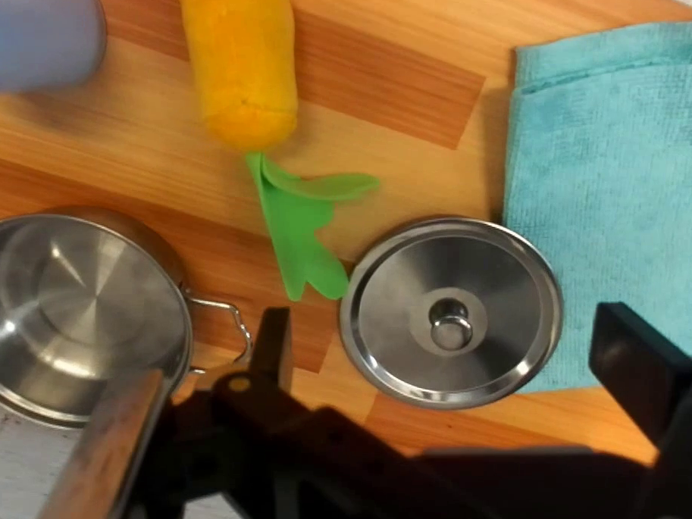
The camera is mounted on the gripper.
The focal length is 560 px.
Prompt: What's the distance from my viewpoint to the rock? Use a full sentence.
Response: I don't see the rock anywhere in the frame.

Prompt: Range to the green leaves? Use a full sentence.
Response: The green leaves lies at roughly 9.0 in from the camera.

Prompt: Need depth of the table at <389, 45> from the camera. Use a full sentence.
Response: From the lens, the table at <389, 45> is about 8.3 in away.

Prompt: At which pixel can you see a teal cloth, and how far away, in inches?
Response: <660, 211>, 9.1 in

